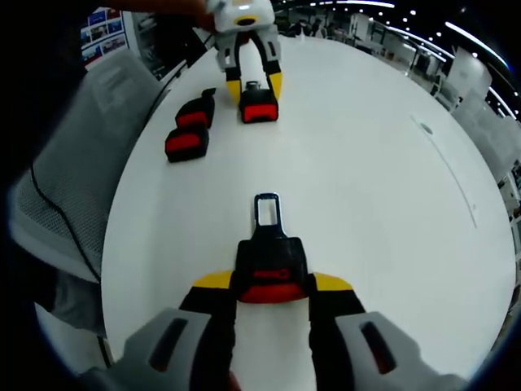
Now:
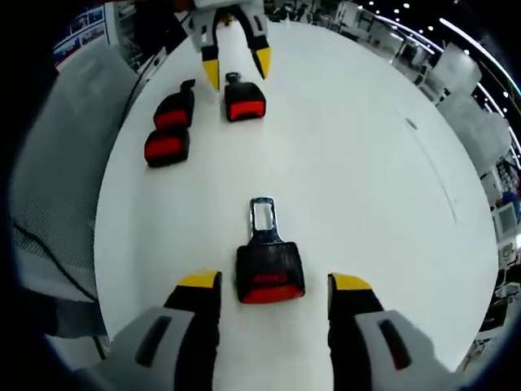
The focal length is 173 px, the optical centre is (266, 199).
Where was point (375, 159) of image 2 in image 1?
[388, 161]
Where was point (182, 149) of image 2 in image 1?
[201, 144]
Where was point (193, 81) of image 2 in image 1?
[213, 89]
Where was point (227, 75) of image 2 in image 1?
[247, 83]
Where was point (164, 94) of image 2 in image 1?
[186, 100]
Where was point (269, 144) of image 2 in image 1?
[283, 144]
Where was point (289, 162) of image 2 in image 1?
[301, 161]
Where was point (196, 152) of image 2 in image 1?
[214, 150]
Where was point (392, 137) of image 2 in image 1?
[406, 141]
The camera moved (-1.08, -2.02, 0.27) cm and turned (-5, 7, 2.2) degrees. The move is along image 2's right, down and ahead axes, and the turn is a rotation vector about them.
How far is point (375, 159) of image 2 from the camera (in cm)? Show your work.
In image 1: (388, 161)
Lens distortion: too large to triangulate
Depth by eye ≈ 20.7 cm
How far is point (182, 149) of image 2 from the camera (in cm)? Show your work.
In image 1: (201, 144)
Lens distortion: too large to triangulate
Depth by eye ≈ 16.1 cm
